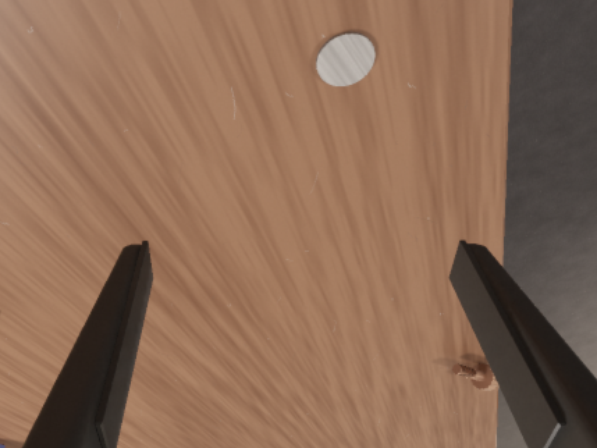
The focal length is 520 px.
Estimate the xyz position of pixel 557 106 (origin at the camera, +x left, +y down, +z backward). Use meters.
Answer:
(-0.576, -0.264, -1.241)

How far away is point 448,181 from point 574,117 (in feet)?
3.888

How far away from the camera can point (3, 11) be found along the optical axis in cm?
15.8

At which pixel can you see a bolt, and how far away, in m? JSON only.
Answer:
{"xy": [478, 374], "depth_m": 0.402}

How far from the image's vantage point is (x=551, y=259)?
1722 millimetres

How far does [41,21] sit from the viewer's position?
163 millimetres

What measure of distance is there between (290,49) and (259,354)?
0.226 meters

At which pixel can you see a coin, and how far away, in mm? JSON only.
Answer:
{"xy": [345, 59], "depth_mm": 193}

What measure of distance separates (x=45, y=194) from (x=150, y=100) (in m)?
0.069

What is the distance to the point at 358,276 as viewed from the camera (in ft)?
0.993

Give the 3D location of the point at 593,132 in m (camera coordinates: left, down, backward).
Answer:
(-0.696, -0.217, -1.325)

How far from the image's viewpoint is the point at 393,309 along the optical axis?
1.104 feet

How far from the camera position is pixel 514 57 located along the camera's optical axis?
1.119m

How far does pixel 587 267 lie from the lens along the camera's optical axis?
1792 mm

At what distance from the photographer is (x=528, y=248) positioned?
1655 mm

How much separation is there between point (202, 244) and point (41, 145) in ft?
0.300
